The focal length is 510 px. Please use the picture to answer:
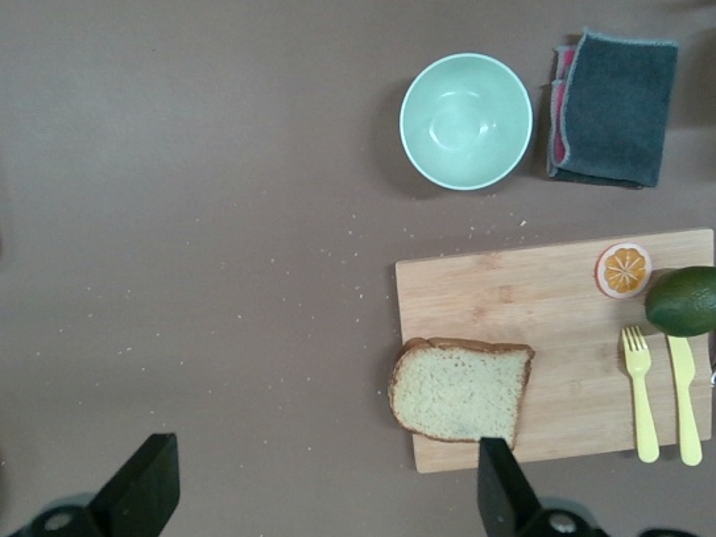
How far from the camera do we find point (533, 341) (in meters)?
0.54

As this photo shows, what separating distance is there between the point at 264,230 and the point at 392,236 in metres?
0.13

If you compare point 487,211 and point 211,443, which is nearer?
point 487,211

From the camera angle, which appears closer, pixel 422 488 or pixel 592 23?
pixel 592 23

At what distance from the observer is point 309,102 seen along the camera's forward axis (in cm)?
50.7

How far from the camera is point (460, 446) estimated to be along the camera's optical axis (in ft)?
1.84

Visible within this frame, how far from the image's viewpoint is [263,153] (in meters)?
0.52

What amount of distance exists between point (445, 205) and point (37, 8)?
0.44 metres

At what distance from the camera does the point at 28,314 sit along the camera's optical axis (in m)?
0.55

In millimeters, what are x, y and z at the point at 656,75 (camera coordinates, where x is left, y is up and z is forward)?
(-288, 187, 482)

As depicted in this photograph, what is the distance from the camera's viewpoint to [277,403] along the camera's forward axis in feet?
1.86

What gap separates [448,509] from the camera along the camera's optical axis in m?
0.59

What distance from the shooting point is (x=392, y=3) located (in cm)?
49.0

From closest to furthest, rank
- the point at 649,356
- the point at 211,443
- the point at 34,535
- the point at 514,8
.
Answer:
the point at 34,535
the point at 514,8
the point at 649,356
the point at 211,443

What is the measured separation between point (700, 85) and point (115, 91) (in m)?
0.59

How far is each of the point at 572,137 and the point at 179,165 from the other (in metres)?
0.39

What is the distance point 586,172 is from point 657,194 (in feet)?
0.33

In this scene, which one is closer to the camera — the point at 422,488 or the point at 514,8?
the point at 514,8

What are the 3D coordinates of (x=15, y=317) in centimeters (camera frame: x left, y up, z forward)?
(36.9, -5.2, 55.2)

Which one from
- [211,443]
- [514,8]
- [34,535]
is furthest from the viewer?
[211,443]

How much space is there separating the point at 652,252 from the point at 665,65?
18.3 cm

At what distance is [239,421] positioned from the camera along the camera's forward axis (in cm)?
57.1

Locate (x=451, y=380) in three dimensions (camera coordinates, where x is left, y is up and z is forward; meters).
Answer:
(-0.097, -0.115, 0.526)
